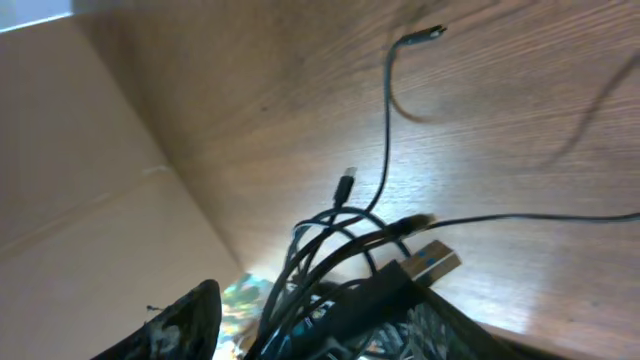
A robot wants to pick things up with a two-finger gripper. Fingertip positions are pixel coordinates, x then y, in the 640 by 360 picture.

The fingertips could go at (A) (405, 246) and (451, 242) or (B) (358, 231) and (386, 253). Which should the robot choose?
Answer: B

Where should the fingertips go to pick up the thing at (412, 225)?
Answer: [[368, 229], [399, 252]]

